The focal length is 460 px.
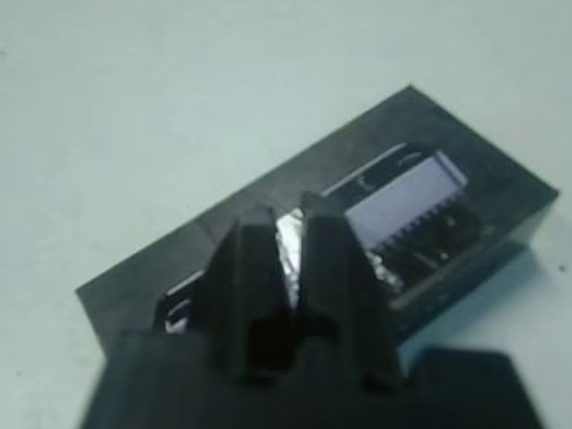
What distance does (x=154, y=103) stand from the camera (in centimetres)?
15.9

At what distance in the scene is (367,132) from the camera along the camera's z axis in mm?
105

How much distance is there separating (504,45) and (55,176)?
0.485 ft

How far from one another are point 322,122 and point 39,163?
0.303 feet

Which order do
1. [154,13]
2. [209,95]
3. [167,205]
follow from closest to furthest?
[167,205], [209,95], [154,13]

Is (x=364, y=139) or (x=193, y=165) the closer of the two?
(x=364, y=139)

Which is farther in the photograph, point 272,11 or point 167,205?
point 272,11

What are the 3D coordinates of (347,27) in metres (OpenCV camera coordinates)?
(0.021, -0.065, 0.166)

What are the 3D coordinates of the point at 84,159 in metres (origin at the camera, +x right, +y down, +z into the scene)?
(-0.065, -0.018, 0.149)

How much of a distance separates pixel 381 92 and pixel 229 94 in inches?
1.94

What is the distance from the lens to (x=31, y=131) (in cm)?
15.9

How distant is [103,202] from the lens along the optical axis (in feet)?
0.454

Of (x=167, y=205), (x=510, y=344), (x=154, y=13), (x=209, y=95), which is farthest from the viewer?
(x=154, y=13)

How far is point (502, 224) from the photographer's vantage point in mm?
93

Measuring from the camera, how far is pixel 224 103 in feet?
0.506

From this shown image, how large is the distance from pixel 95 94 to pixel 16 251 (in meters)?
0.063

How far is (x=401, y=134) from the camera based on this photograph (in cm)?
10.4

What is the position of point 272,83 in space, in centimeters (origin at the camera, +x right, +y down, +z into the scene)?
(-0.4, -4.3, 15.6)

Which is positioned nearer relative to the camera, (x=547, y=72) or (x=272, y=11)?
(x=547, y=72)

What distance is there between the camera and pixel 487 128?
5.26 inches

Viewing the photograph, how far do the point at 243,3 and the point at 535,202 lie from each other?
0.440 ft

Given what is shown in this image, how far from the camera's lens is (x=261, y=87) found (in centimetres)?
15.6

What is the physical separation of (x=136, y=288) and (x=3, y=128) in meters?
0.108
